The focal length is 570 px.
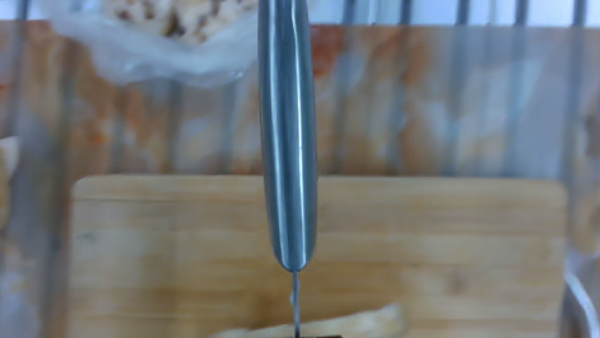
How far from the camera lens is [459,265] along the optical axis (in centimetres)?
38.7

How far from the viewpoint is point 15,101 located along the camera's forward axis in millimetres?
433

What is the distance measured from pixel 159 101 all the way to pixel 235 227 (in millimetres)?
110

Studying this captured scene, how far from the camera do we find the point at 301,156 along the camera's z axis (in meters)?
0.160

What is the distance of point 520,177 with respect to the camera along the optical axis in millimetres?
404

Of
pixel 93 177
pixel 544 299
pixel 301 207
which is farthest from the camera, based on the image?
pixel 93 177

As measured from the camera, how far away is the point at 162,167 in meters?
0.422

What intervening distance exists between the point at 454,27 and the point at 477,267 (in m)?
0.169

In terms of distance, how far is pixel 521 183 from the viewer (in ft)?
1.276

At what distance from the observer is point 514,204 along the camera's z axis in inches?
15.27

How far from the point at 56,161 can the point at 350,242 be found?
22.5cm

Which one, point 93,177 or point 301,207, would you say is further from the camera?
point 93,177

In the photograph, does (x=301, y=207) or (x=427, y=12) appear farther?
(x=427, y=12)

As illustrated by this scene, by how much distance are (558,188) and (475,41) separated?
0.117 m

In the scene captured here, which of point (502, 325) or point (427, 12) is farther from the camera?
point (427, 12)

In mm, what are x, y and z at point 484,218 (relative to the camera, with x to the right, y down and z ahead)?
(125, 34, 388)

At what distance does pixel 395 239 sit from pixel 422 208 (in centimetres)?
2.8

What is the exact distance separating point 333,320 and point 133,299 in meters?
0.141

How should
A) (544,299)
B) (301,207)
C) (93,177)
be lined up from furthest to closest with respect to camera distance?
(93,177)
(544,299)
(301,207)

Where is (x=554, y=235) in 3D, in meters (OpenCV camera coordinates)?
(0.171, 0.044, 0.384)

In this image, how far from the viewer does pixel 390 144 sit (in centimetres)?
41.2

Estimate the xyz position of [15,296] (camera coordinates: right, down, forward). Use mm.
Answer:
(-209, 94, 423)

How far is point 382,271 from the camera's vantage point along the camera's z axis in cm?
38.9
